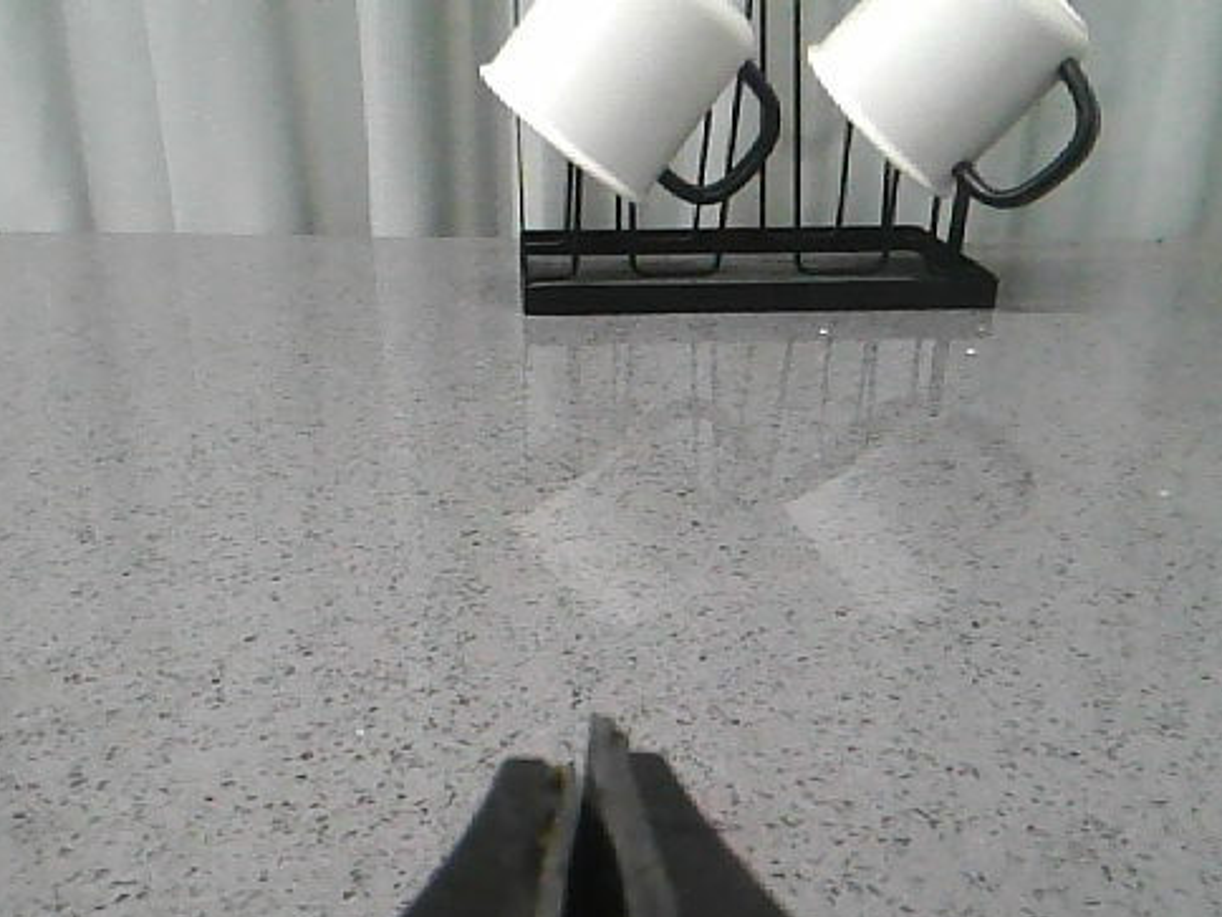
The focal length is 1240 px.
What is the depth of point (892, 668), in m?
0.30
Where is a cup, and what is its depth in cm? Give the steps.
Pixel: (932, 77)
Edge pixels: (839, 104), (1097, 104)
Size in pixels = 1097 − 839 = 258 px
Real size ≈ 11.0 cm
Distance from the camera = focal length × real size / size in pixels = 1240 × 11.0 / 258 = 52.9 cm
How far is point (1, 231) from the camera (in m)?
0.75
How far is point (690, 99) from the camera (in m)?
0.53
